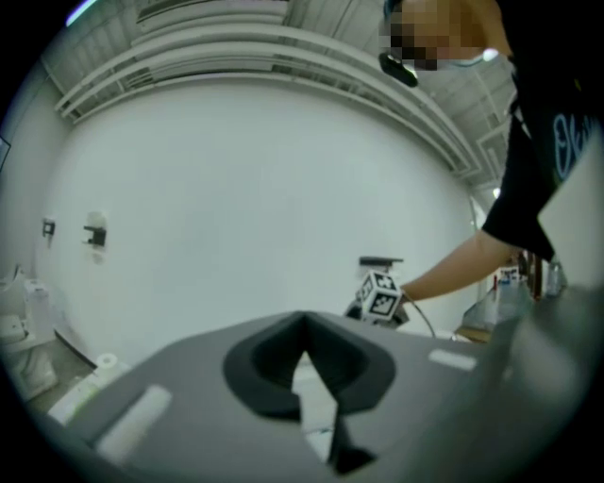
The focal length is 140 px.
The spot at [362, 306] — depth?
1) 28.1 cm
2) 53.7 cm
1
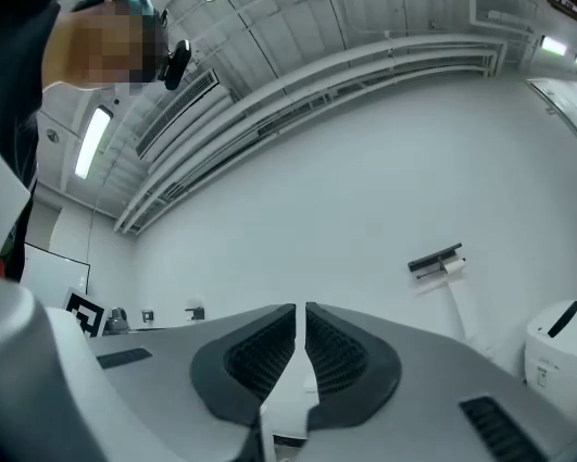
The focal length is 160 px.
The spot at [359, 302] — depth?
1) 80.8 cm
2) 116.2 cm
1
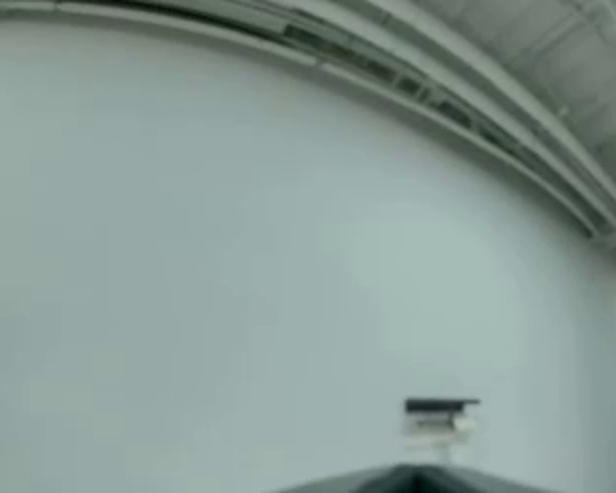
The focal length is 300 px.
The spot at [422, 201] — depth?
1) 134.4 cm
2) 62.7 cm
1
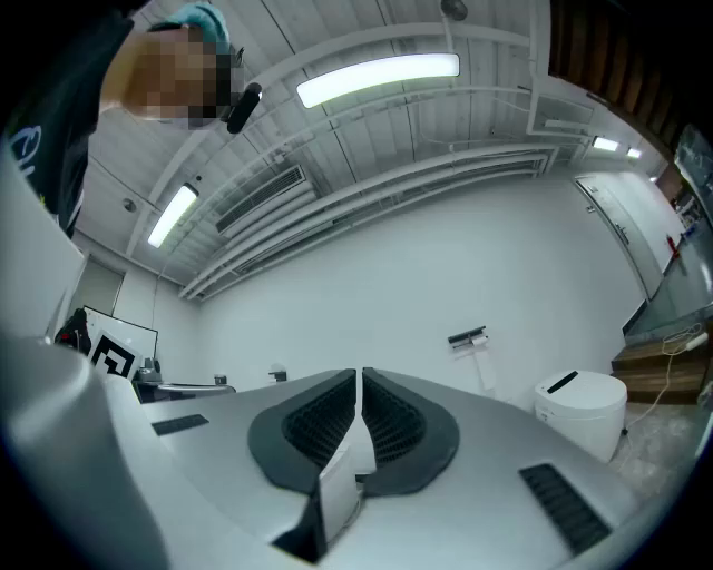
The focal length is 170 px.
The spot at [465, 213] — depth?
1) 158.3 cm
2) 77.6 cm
1
